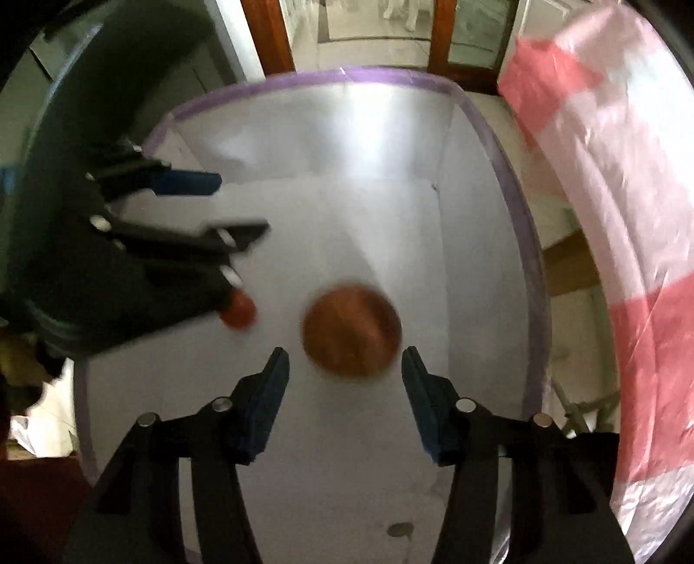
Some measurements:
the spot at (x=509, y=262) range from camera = 4.5 inches
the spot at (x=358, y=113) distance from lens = 7.0 inches
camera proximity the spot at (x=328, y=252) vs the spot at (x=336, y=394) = The spot at (x=336, y=394)
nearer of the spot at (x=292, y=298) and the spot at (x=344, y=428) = The spot at (x=344, y=428)
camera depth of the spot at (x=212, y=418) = 2.6 inches
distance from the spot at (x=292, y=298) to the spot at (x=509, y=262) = 6.2 inches
